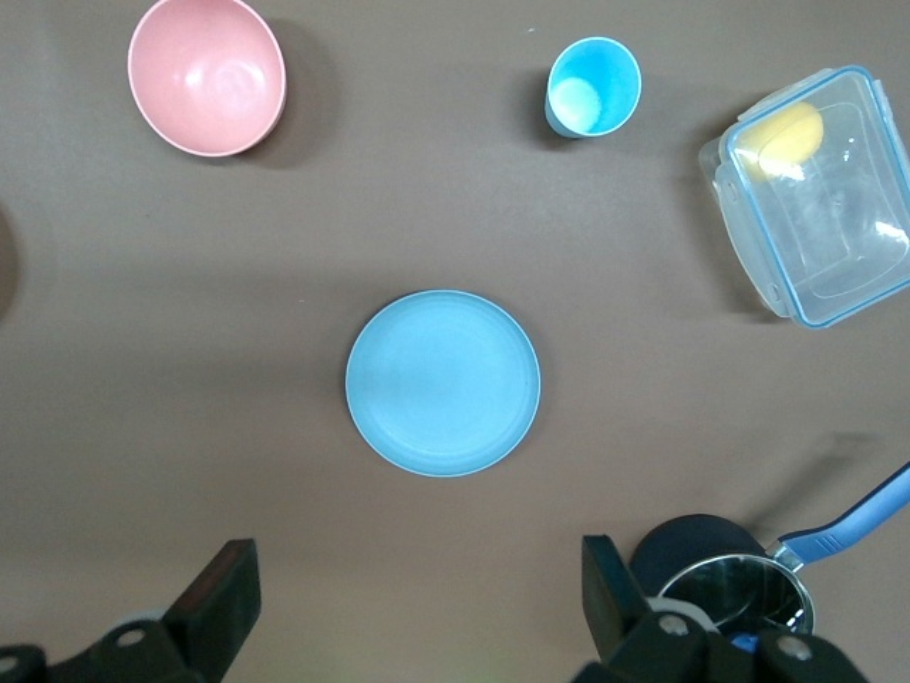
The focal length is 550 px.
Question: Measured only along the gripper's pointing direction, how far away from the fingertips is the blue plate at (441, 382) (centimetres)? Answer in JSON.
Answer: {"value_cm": 42.3}

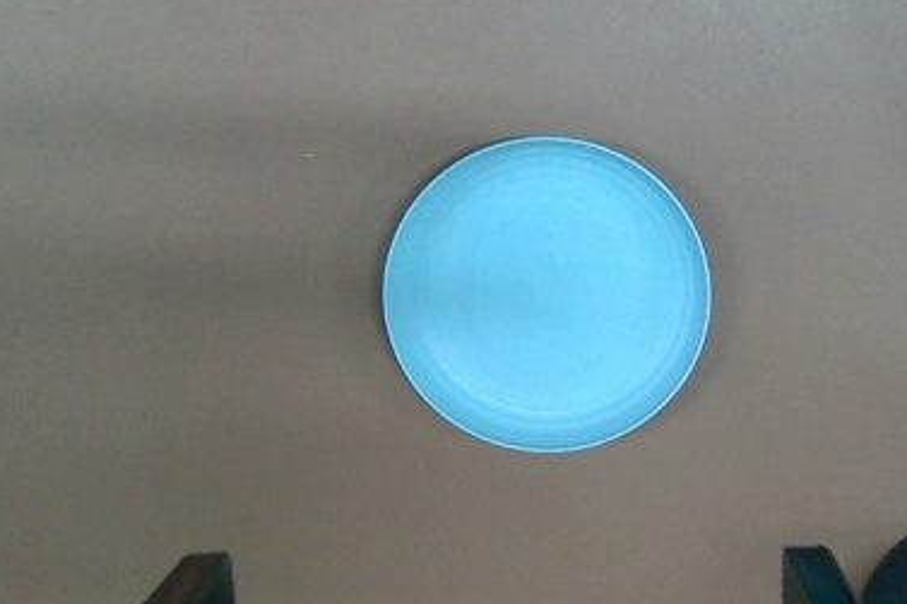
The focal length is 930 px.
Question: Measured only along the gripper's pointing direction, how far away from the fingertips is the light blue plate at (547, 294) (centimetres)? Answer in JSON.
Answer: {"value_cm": 42.6}

